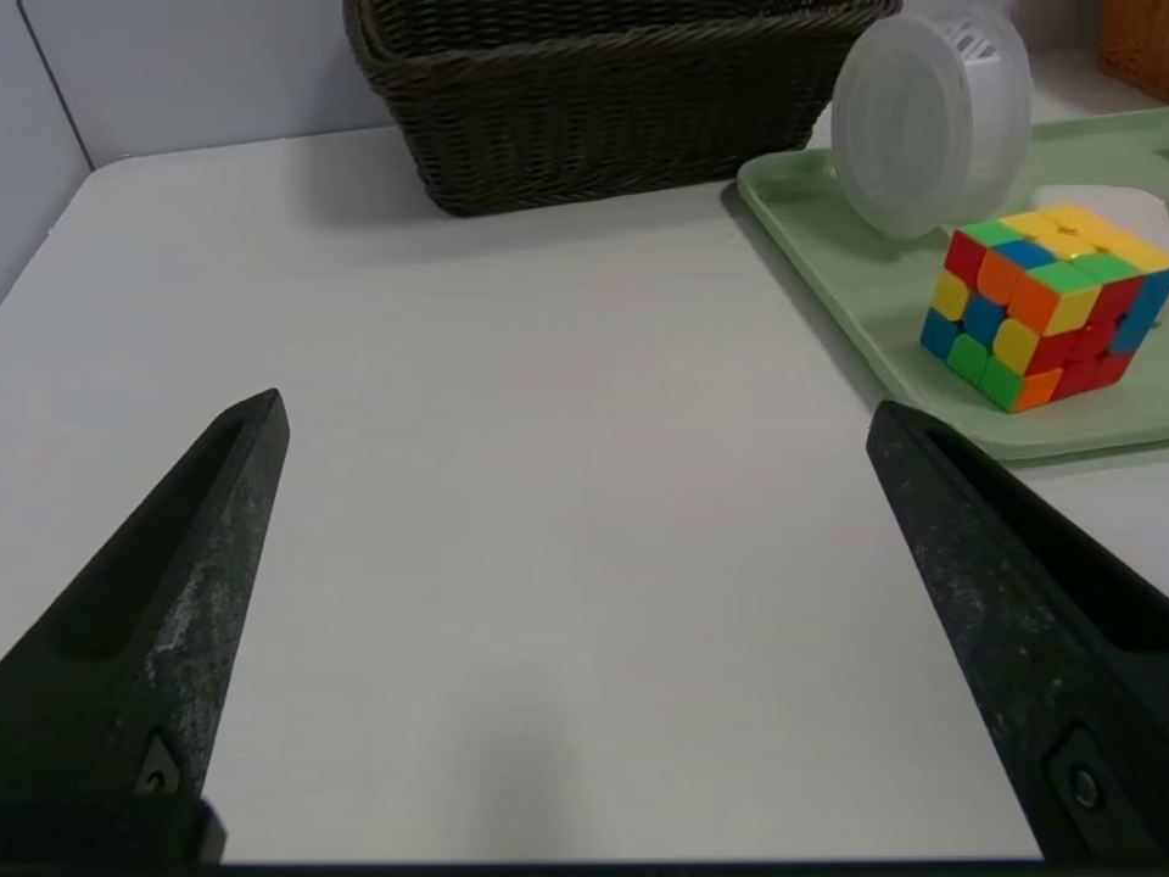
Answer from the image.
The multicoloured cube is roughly 78 mm across.
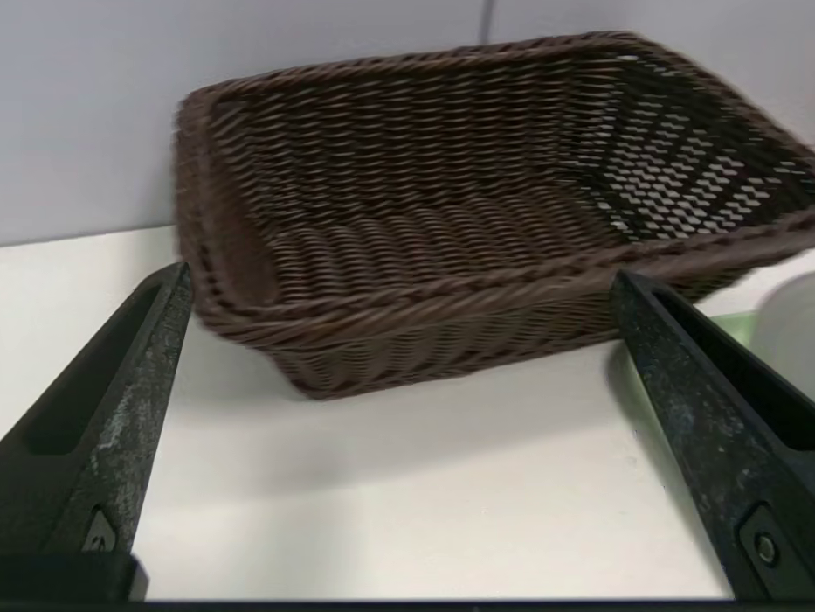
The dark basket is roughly 191 mm across.
